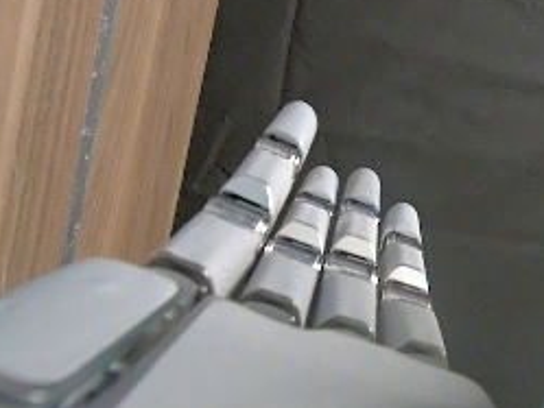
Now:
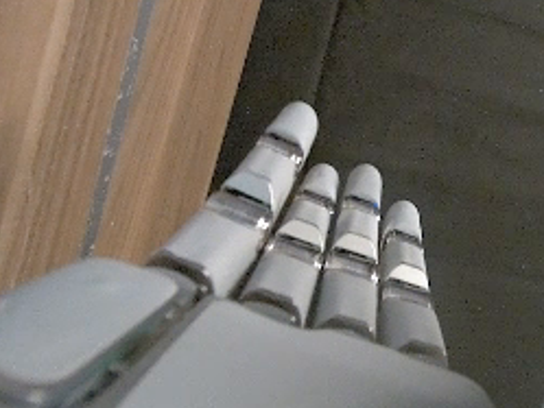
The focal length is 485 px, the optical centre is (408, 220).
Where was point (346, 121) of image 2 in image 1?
[317, 92]
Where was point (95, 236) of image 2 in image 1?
[79, 215]
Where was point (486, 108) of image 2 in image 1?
[454, 73]
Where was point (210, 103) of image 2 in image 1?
[180, 81]
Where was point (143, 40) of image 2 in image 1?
[112, 17]
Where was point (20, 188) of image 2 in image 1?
[6, 168]
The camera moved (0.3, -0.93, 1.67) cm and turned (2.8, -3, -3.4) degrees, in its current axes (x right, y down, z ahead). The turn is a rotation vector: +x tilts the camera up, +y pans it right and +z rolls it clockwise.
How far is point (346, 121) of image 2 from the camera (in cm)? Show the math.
In image 1: (317, 92)
Lens distortion: small, but non-square pixels can throw off triangulation
Estimated depth: about 59.9 cm
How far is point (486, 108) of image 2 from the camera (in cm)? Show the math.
In image 1: (454, 73)
Lens distortion: small, but non-square pixels can throw off triangulation
Estimated depth: about 61.8 cm
